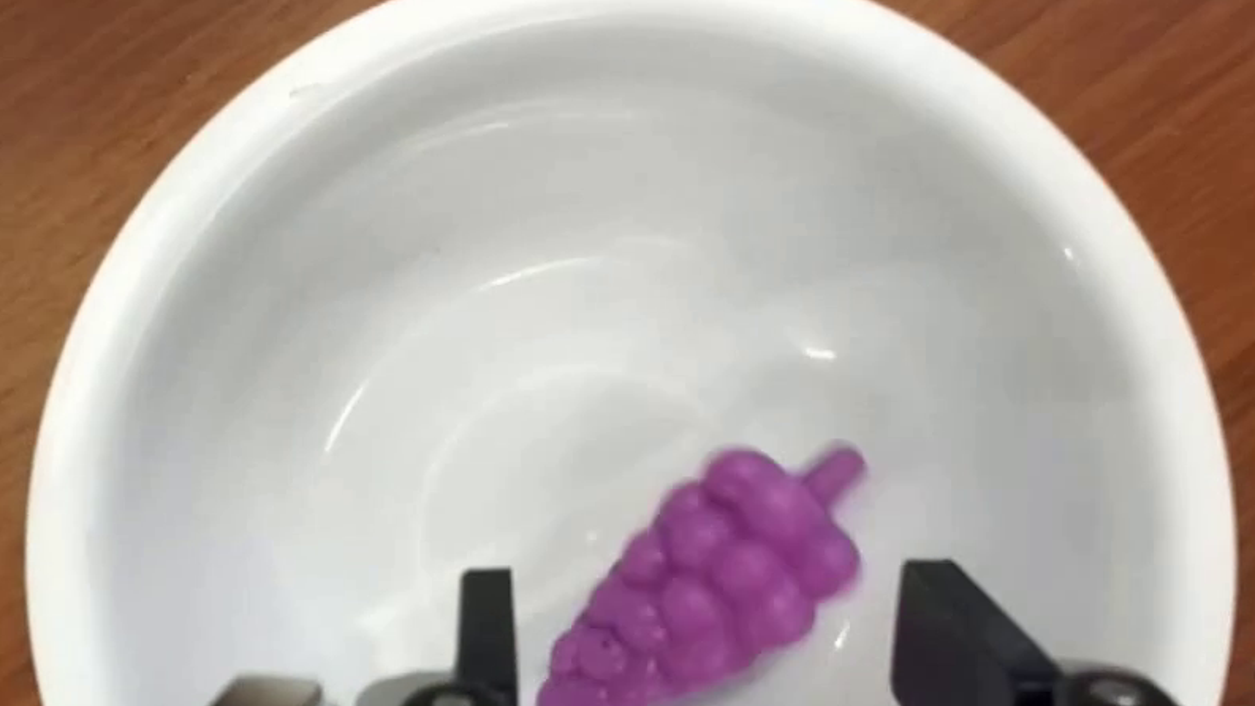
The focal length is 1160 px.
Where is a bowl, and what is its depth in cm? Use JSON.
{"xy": [629, 214], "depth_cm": 24.2}
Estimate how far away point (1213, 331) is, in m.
0.280
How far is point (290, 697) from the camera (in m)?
0.124
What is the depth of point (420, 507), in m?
0.264
